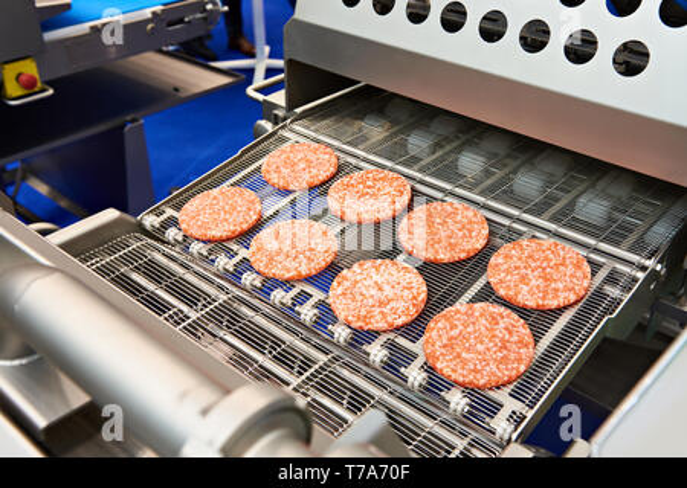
Q: In this picture, how far from the camera is the ground meat patty at [478, 345]? Answer in centimeters.
A: Somewhere near 88.3 cm.
Q: In this picture, how far from the camera is pixel [127, 348]? Answer in centimeters.
A: Somewhere near 63.0 cm.
Q: In this picture, how far from the camera is pixel [180, 237]? Answer in centimeters.
A: Somewhere near 102.0 cm.
Q: In this picture, how far from the camera is pixel [235, 170]? Answer in centimeters.
A: Somewhere near 112.5 cm.
Q: In this picture, how far from the camera is pixel [606, 35]? Answer in centimeters.
A: Somewhere near 88.7 cm.
Q: how far is pixel [235, 170] from the ground meat patty at [478, 345] in real life
Answer in centimeters.
A: About 40.3 cm, straight-line.
